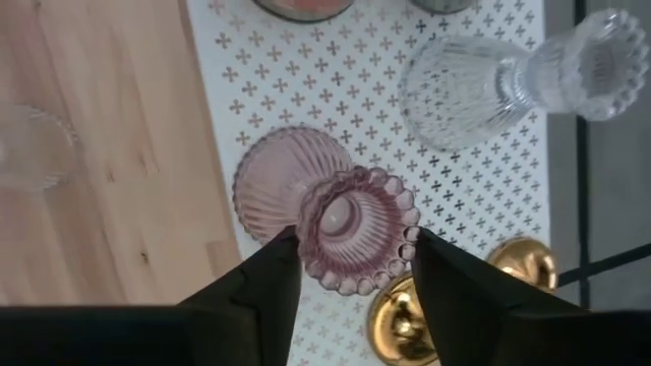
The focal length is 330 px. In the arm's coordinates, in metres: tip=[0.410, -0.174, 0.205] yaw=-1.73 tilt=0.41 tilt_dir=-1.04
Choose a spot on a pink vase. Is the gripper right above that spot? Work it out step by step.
Pink vase: pixel (376, 222)
Spot straight below the gripper: (357, 239)
Gap right in the picture: about 0.001 m
Gap up in the picture: about 0.009 m
Picture right, in the arm's axes = (cos(yaw), sin(yaw)) = (cos(-1.73), sin(-1.73)) = (-0.159, -0.987)
Picture up, in the arm's axes = (-sin(yaw), cos(yaw)) = (0.987, -0.159)
Move = gap right * picture right + gap up * picture up = 0.001 * (-0.159, -0.987) + 0.009 * (0.987, -0.159) = (0.009, -0.002) m
New position = tip + move = (0.410, -0.174) + (0.009, -0.002) = (0.419, -0.176) m
Distance to move = sqrt(0.009^2 + (-0.002)^2) = 0.009 m
Lined up (within 0.02 m)? 0.009 < 0.02, so yes
